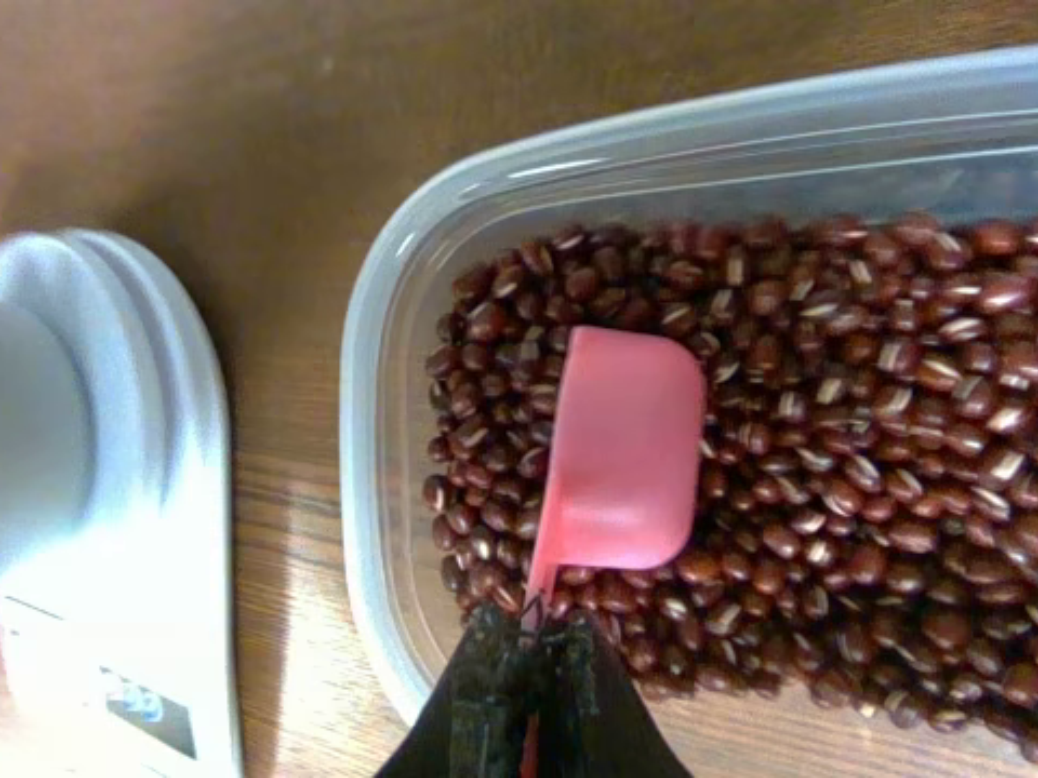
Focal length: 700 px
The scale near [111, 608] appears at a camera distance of 27.9 centimeters.
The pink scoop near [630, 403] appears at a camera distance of 11.4 centimeters.
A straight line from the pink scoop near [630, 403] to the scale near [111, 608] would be 26.5 centimeters long.
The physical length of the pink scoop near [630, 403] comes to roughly 3.9 centimeters.
